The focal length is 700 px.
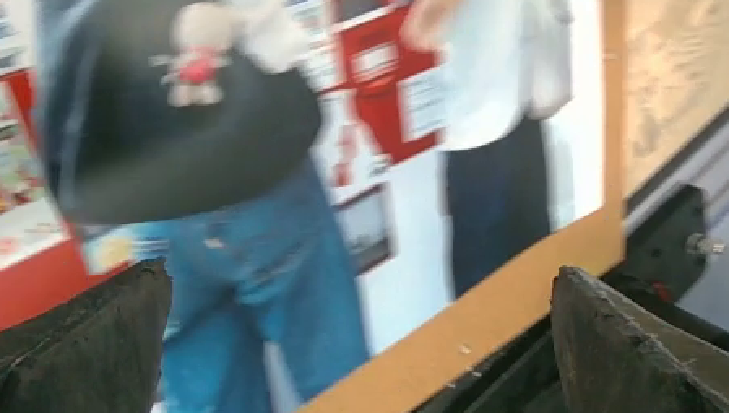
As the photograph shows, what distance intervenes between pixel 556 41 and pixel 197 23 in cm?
15.3

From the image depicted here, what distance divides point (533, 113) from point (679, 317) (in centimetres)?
14.3

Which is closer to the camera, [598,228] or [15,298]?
[15,298]

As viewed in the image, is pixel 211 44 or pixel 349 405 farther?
pixel 349 405

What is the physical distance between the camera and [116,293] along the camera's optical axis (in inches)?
4.86

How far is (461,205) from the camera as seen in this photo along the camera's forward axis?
0.280 m

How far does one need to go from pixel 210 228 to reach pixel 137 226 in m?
0.023

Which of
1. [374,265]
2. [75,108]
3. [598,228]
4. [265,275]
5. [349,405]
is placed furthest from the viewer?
[598,228]

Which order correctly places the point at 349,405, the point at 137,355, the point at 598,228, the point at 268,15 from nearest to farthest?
the point at 137,355, the point at 268,15, the point at 349,405, the point at 598,228

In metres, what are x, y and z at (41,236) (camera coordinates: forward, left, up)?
(0.190, 0.086, -0.008)

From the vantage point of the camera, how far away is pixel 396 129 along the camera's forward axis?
24.7cm

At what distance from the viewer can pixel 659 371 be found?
0.090 metres

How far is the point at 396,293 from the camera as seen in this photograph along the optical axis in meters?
0.277

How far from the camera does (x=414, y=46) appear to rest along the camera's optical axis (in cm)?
23.9

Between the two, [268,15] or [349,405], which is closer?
[268,15]

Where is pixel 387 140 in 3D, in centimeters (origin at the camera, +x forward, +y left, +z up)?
(24.6, -0.8, 2.3)

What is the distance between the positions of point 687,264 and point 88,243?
0.344 m

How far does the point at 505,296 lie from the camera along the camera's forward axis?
0.321 meters

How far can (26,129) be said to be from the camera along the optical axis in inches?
7.03

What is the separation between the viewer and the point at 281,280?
24.2cm

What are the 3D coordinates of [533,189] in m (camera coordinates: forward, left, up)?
(0.304, -0.075, 0.008)

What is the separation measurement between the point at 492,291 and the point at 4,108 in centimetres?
21.2

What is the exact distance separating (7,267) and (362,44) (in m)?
0.122
